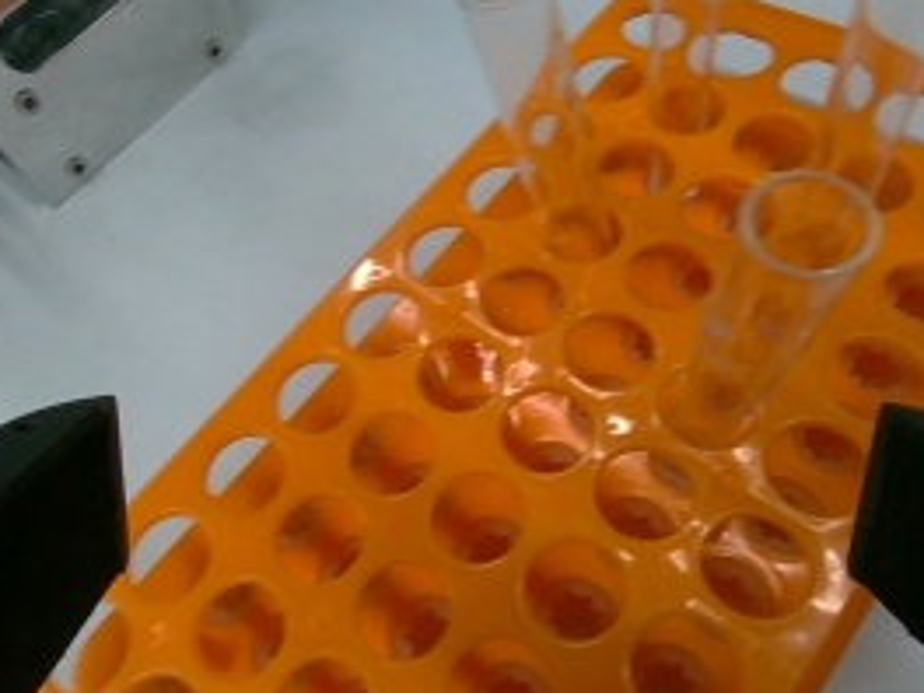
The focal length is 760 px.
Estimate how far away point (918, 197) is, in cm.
16.1
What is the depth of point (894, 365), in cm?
14.7
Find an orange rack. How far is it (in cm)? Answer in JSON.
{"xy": [484, 589], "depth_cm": 13.9}
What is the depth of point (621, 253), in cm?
16.8
